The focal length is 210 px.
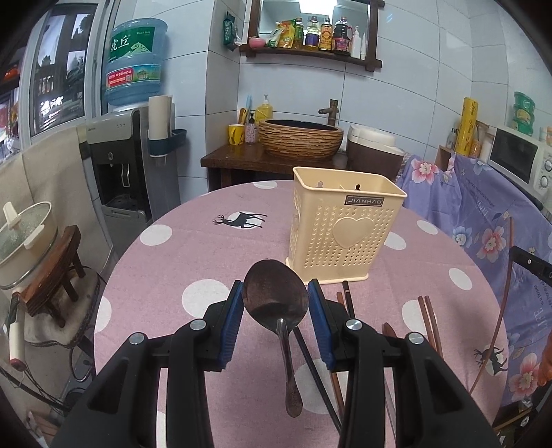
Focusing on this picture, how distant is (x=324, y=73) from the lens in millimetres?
913

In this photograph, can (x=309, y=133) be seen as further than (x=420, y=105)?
No

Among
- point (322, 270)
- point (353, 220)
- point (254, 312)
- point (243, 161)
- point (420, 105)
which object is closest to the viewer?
point (254, 312)

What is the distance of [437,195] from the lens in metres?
0.684

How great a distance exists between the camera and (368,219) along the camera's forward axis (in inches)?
9.75

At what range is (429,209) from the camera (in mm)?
705

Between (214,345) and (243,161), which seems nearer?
(214,345)

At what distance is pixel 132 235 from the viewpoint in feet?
2.696

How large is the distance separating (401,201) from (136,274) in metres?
0.408

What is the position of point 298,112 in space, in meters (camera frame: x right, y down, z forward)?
(0.126, -0.678, 1.069)

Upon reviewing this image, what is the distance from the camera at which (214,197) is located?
518mm

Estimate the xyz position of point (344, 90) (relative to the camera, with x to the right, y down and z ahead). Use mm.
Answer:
(377, -788, 952)

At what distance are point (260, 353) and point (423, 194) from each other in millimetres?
833

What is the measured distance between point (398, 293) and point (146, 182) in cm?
88.7

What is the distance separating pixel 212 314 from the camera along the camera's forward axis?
8.6 centimetres

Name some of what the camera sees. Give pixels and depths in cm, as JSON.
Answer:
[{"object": "cream utensil holder", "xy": [345, 231], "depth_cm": 25.5}, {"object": "yellow mug", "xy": [236, 134], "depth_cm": 101.6}, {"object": "pink dotted tabletop", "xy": [193, 247], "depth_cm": 35.8}, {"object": "woven basin", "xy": [300, 137], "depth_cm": 75.1}, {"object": "rice cooker", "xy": [374, 152], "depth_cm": 67.5}, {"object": "polka-dot worktop", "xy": [178, 262], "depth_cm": 32.4}]

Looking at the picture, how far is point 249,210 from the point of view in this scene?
47.9 centimetres

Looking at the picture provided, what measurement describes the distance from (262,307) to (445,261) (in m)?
0.470
